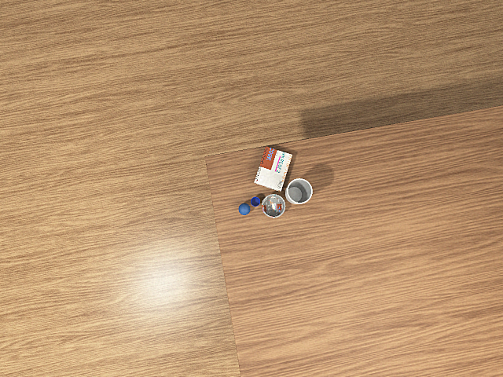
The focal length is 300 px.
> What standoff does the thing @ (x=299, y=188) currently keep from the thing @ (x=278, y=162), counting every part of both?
15 mm
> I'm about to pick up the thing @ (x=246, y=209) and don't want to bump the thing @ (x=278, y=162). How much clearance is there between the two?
80 mm
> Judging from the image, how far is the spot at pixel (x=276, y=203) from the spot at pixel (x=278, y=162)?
148 mm
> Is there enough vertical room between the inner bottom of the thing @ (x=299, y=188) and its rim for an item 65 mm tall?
yes
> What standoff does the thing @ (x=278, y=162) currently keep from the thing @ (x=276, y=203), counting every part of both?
19 mm
